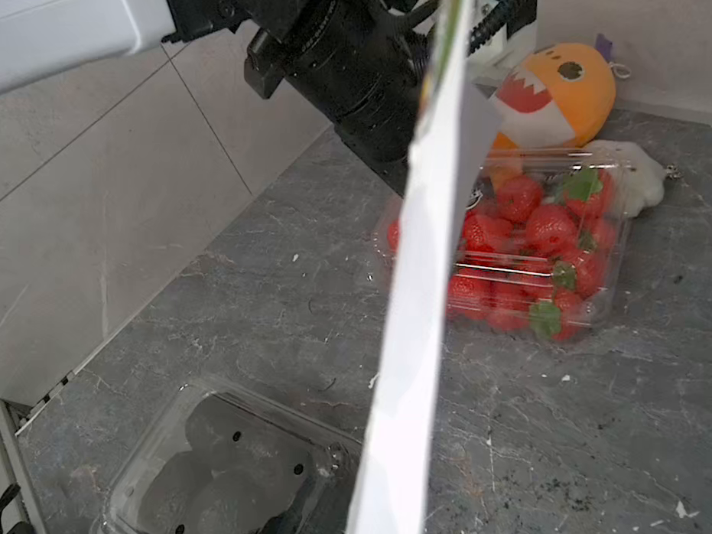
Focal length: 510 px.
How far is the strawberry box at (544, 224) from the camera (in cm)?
43.6
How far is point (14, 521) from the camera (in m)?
0.53
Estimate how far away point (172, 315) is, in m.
0.64
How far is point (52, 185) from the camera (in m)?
0.62
